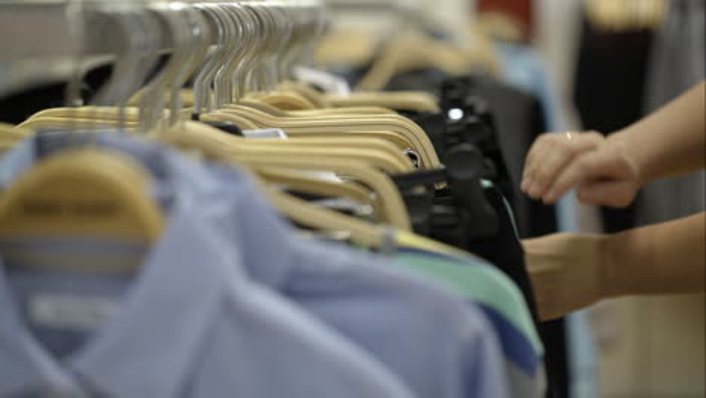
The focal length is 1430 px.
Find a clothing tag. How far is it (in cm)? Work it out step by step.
Pixel: (70, 311)
Edge pixels: (27, 309), (113, 312)
Apparent span = sqrt((113 - 27)**2 + (312 - 309)**2) = 86 px
True span ~ 5.5 cm
Depth = focal length * true span / apparent span = 1430 * 5.5 / 86 = 91.5 cm
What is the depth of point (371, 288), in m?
0.900
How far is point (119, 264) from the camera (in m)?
0.907
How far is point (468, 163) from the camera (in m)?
1.025
